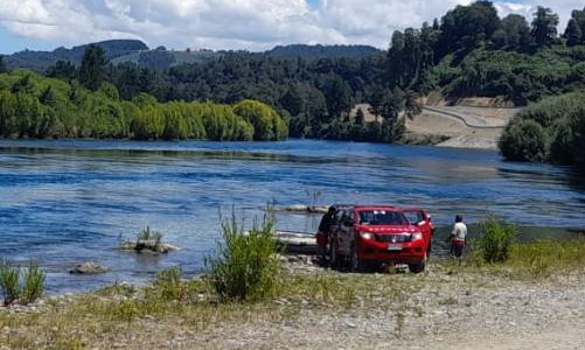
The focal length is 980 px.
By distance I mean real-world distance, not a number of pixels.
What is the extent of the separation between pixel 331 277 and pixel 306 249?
31.7 feet

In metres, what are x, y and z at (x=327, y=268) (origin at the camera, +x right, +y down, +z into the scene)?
(1.17, 3.17, 33.36)

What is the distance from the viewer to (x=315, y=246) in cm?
3787

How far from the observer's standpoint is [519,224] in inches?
2187

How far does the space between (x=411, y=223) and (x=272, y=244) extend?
37.3 ft

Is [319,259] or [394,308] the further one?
[319,259]

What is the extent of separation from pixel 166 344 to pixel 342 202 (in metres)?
50.2

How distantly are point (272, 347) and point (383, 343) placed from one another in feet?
6.54

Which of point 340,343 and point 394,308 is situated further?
point 394,308

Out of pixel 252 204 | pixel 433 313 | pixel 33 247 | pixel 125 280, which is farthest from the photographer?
pixel 252 204

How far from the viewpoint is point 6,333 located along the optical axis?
17.8 m

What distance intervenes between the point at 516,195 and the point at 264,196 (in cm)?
2163

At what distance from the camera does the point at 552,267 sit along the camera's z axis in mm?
30661

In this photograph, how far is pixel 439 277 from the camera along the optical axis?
29216mm

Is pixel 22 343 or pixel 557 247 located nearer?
pixel 22 343

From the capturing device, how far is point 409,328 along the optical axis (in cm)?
1930

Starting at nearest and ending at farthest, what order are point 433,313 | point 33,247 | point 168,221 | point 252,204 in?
point 433,313, point 33,247, point 168,221, point 252,204

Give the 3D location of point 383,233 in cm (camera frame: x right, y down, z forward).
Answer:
(286, 185, 3123)

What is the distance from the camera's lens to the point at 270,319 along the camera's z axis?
2023cm

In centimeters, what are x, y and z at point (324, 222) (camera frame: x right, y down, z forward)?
(117, 176, 3677)

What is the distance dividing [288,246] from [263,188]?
132 ft

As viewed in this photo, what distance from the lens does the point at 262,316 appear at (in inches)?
806

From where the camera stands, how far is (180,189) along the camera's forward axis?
244 ft
